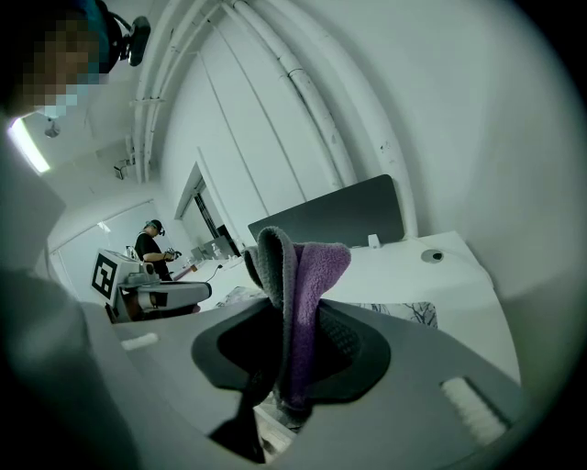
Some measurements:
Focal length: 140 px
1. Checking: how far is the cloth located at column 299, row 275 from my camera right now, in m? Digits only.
0.091
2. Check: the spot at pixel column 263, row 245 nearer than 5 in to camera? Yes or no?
Yes
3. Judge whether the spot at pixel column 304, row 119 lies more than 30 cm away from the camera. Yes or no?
Yes
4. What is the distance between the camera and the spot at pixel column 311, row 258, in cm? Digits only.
9.6
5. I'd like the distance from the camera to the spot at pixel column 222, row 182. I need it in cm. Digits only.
102.7
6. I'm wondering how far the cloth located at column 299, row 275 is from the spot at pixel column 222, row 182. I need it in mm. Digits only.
1183
